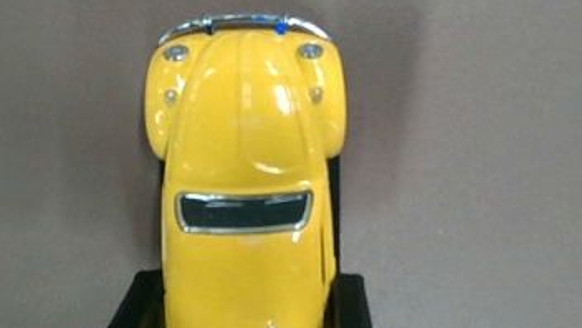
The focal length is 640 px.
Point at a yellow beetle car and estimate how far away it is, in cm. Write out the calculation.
Pixel: (243, 222)
Edge pixels: (162, 231), (336, 231)
Apparent span = 336 − 162 = 174 px
Physical span ≈ 3.9 cm
Distance = focal length × physical span / apparent span = 640 × 3.9 / 174 = 14.3 cm
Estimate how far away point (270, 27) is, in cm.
15.6
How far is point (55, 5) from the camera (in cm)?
15.6
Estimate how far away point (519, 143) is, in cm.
16.8
